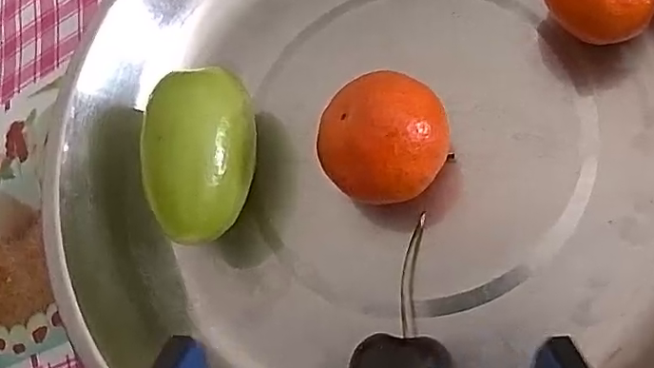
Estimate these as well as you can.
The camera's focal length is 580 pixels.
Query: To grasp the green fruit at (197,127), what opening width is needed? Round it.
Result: 0.03 m
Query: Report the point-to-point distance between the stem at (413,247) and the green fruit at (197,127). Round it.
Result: 0.07 m
